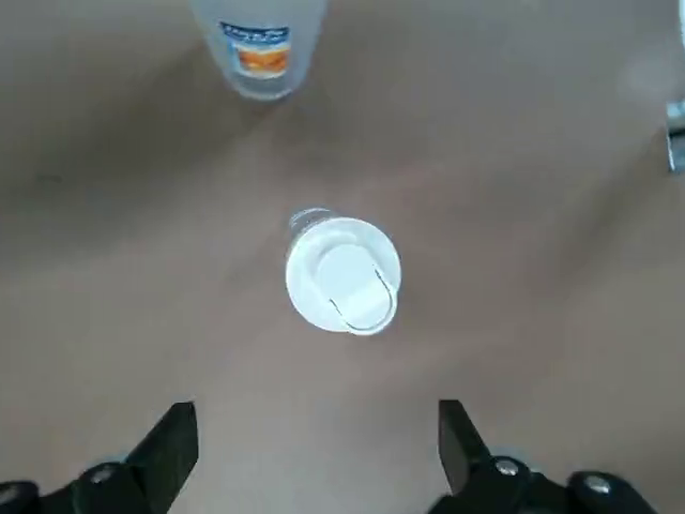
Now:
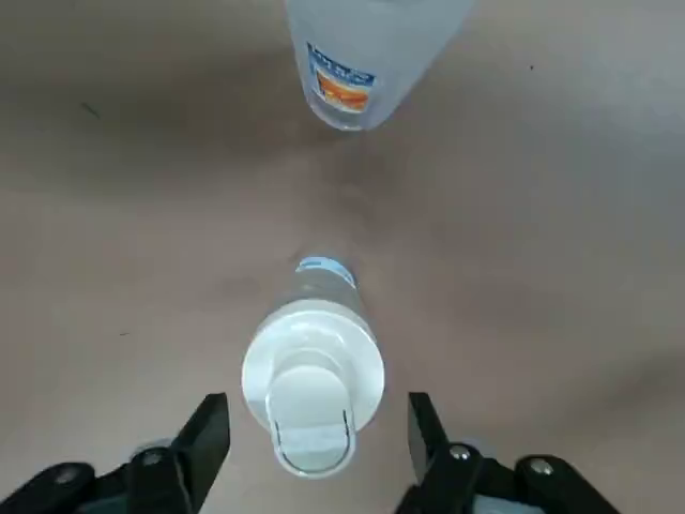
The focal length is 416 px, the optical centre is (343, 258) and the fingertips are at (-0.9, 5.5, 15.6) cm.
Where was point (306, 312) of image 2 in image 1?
[314, 227]
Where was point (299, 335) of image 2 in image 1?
[317, 246]
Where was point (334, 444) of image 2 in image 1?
[380, 299]
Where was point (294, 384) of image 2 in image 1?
[331, 265]
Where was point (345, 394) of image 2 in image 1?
[369, 256]
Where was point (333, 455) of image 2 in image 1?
[382, 309]
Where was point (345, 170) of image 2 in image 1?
[291, 133]
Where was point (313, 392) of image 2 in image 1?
[347, 265]
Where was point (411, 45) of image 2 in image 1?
out of view
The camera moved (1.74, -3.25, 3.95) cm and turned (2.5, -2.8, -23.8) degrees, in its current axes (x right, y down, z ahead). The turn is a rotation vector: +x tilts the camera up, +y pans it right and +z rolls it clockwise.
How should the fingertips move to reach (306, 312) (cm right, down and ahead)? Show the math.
Match in image 1: (314, 227)
Lens distortion: small
With the camera's turn undone = (314, 227) rotated by (-2.5, 2.8, 23.8) degrees = (345, 240)
Parallax in y = 240 − 312 = -72 px
Pixels from centre = 240 − 258 = -18 px
Depth = (focal length × move down − pixels from centre × move ahead) / parallax = (416 × (-3.25) − (-18) × 3.95) / (-72) = (-1352 − (-71.1)) / (-72) = -1280.9 / (-72) = 17.8 cm
Right of the camera = (x − centre x) × depth / focal length = (306 − 343) × 17.8 / 416 = -1.6 cm
Down from the camera = (y − centre y) × depth / focal length = (312 − 258) × 17.8 / 416 = 2.3 cm
Offset = (right, down, depth) − fingertips = (-1.6, 2.3, 17.8) − (-0.9, 5.5, 15.6) = (-0.7, -3.2, 2.2) cm
If I closed now, would that point be between the fingertips? no
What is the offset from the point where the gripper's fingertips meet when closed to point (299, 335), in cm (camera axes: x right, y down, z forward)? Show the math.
Match in image 1: (317, 246)
Lens distortion: small
With the camera's turn undone = (317, 246) rotated by (-2.5, 2.8, 23.8) degrees = (340, 258)
Parallax in y = 258 − 335 = -77 px
Pixels from centre = 258 − 258 = 0 px
Depth = (focal length × move down − pixels from centre × move ahead) / parallax = (416 × (-3.25) − 0 × 3.95) / (-77) = (-1352 − 0) / (-77) = -1352 / (-77) = 17.6 cm
Right of the camera = (x − centre x) × depth / focal length = (299 − 343) × 17.6 / 416 = -1.9 cm
Down from the camera = (y − centre y) × depth / focal length = (335 − 258) × 17.6 / 416 = 3.3 cm
Offset = (right, down, depth) − fingertips = (-1.9, 3.3, 17.6) − (-0.9, 5.5, 15.6) = (-1.0, -2.2, 2.0) cm
If I closed now, would that point be between the fingertips? no
